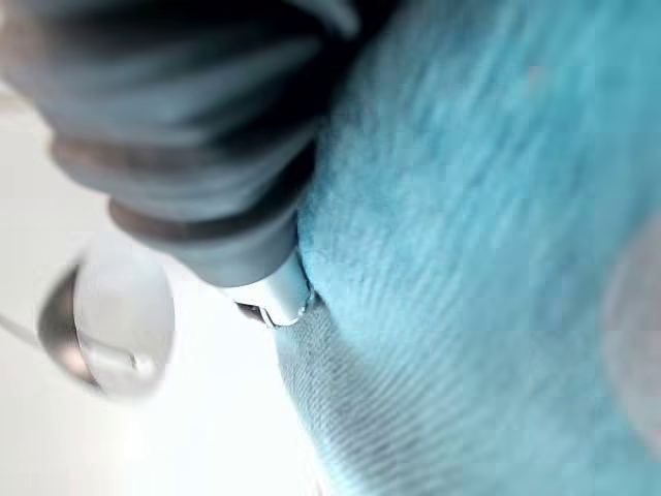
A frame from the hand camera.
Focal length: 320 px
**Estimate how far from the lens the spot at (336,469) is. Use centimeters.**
I'd say 9.8 cm.

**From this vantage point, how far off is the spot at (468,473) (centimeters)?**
That's 6.9 cm.

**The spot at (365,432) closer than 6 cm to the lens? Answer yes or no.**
No.

